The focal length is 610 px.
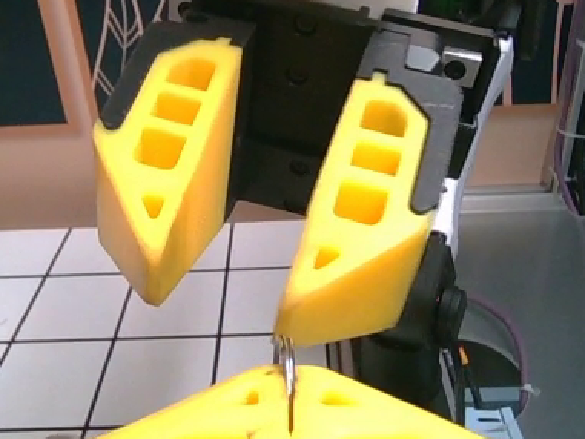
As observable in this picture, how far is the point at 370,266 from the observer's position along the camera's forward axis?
0.399ft

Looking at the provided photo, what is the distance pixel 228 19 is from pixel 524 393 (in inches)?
17.54

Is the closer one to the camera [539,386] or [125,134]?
[125,134]

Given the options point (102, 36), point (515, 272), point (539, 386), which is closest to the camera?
point (539, 386)

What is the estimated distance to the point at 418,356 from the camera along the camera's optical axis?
17.88 inches

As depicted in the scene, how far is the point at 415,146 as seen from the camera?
0.135m

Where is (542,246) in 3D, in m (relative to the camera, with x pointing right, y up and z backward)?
(0.272, -0.028, -0.670)

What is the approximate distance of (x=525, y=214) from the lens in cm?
72.3

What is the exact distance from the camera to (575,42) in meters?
0.665

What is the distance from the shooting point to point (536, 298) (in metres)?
0.602

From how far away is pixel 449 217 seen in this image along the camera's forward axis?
44.1cm

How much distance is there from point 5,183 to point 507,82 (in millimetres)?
640

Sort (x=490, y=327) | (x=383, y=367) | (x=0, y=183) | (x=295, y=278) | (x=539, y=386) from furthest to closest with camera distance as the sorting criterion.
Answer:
(x=0, y=183), (x=490, y=327), (x=539, y=386), (x=383, y=367), (x=295, y=278)

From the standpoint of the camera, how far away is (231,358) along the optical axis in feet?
1.812

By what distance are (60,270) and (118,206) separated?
592 mm

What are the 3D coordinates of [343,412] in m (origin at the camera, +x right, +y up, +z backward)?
(0.006, -0.024, -0.077)

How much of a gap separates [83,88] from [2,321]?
0.933 ft

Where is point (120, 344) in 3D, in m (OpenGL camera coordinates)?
(-0.161, -0.116, -0.572)

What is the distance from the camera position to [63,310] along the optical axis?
61.4 centimetres

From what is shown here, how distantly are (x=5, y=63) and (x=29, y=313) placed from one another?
302mm

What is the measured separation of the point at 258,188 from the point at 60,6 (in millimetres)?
576

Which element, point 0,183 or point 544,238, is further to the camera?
point 0,183
